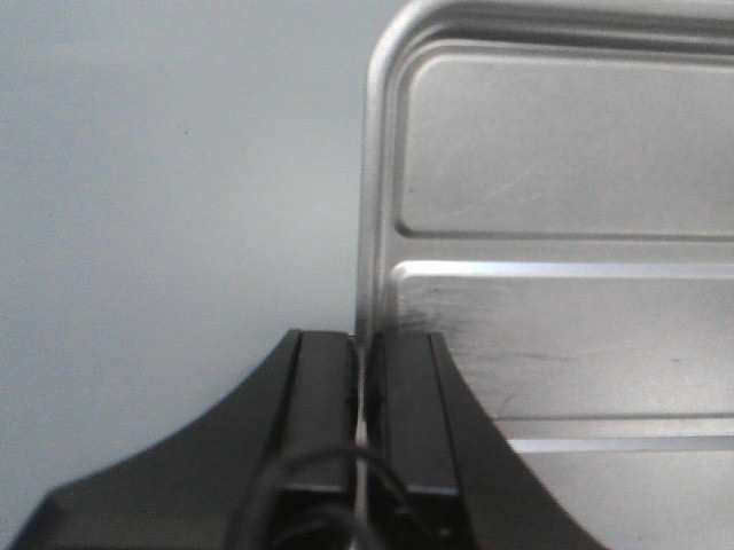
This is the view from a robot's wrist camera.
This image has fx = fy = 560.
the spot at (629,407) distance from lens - 13.9 cm.
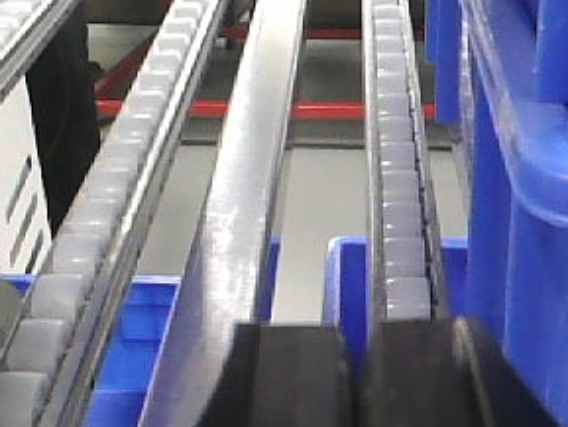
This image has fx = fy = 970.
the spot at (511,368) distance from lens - 9.8 cm.
